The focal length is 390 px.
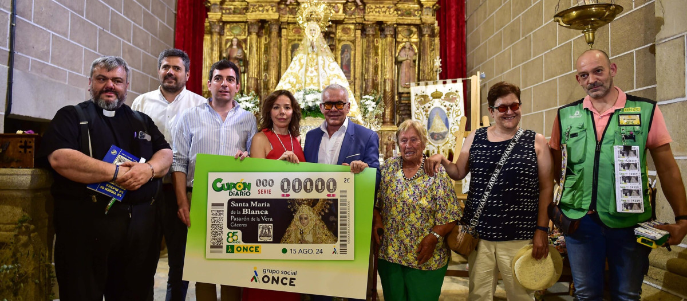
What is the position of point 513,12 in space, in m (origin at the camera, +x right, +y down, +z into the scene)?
(2.52, -2.05, 5.71)

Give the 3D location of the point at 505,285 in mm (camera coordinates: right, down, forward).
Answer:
(894, 744, 2121)

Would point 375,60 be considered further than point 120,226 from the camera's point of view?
Yes

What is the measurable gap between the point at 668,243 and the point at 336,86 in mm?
1888

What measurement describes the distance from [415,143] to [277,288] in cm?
106

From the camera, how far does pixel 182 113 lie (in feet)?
7.88

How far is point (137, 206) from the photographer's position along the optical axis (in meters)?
2.01

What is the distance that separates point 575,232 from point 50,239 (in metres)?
2.78

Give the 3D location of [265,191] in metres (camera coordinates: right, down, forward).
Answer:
(-0.41, 0.22, 2.04)

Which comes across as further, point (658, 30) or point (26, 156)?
point (658, 30)

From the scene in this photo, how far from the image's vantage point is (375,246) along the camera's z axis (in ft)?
7.27

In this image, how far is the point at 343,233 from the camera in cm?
201

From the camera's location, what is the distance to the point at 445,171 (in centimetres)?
218

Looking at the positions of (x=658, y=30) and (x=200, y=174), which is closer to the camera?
(x=200, y=174)

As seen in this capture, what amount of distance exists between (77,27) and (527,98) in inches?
231

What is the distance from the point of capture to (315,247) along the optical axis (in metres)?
2.02

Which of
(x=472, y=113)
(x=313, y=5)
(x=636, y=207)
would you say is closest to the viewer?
(x=636, y=207)

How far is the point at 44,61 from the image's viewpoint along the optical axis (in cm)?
422

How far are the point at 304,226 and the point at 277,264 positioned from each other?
24cm

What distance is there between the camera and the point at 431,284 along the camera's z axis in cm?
211

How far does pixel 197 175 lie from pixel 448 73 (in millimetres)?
6619

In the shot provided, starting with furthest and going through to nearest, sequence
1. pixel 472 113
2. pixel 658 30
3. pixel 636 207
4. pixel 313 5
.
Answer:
pixel 313 5 → pixel 472 113 → pixel 658 30 → pixel 636 207

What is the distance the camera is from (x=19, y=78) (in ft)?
12.5
